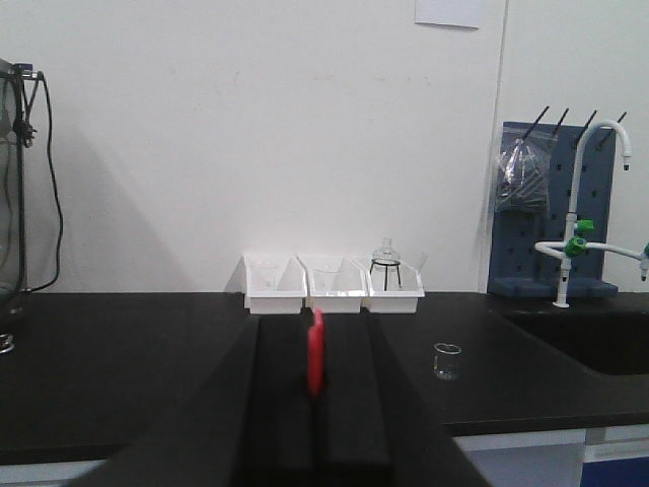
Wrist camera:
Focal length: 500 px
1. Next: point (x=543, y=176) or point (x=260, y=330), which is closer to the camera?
point (x=260, y=330)
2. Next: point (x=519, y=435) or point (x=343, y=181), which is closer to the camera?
point (x=519, y=435)
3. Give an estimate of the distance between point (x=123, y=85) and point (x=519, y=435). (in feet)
roughly 3.9 ft
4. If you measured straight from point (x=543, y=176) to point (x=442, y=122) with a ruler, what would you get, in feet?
roughly 1.1 ft
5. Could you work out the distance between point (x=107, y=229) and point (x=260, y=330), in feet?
roughly 4.5 ft
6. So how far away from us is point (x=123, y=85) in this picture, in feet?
roughly 4.3 ft
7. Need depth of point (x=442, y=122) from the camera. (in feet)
roughly 4.9 ft
